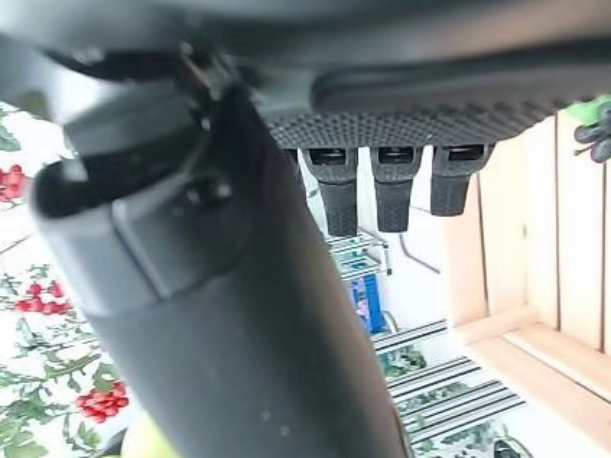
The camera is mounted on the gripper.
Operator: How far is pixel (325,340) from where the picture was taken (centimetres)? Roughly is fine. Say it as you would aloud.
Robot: Six centimetres.
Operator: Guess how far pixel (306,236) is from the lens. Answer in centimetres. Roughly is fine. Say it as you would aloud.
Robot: Six centimetres.
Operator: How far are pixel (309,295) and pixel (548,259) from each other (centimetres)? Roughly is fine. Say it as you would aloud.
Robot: Fifty-one centimetres.
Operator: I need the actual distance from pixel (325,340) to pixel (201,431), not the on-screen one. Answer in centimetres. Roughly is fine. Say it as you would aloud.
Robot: Two centimetres.
